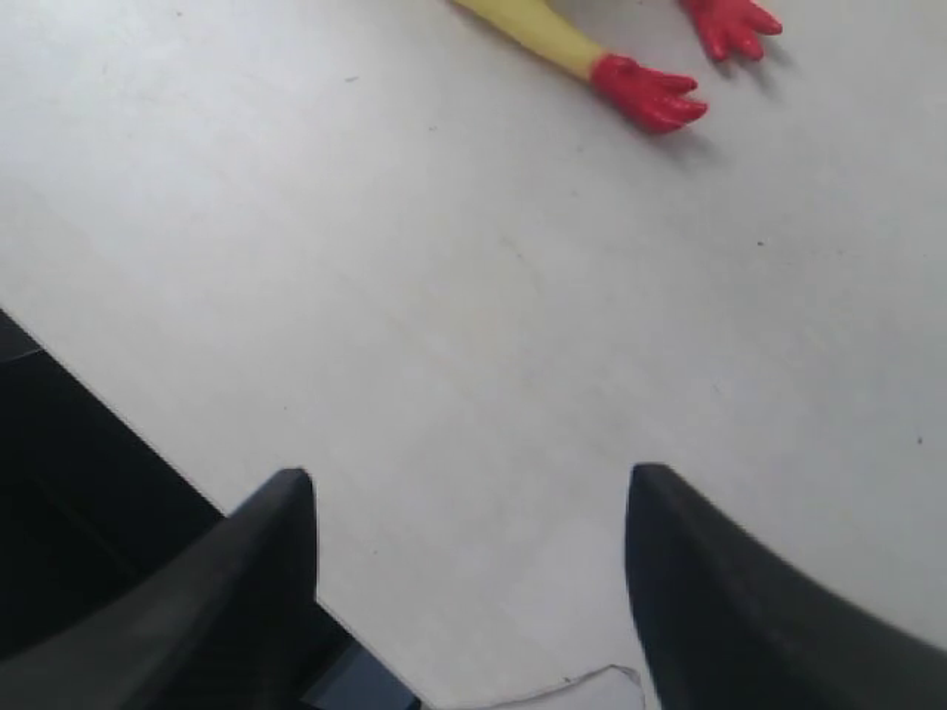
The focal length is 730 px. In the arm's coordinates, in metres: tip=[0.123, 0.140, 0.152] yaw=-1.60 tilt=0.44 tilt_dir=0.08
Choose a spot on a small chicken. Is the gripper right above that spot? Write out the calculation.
Small chicken: pixel (653, 96)
Going straight down, the gripper lands at: (484, 439)
Offset right in the picture ≈ 0.064 m
Offset up in the picture ≈ 0.135 m
Picture right, in the arm's axes = (cos(yaw), sin(yaw)) = (cos(-1.60), sin(-1.60)) = (-0.029, -1.000)
Picture up, in the arm's axes = (-sin(yaw), cos(yaw)) = (1.000, -0.029)
Move = offset right · picture right + offset up · picture up = 0.064 · (-0.029, -1.000) + 0.135 · (1.000, -0.029) = (0.133, -0.068) m
New position = tip + move = (0.123, 0.140) + (0.133, -0.068) = (0.256, 0.072) m
Distance to move = √(0.133² + (-0.068)²) = 0.149 m
Lined up (within 0.02 m)? 0.149 ≥ 0.02, so no
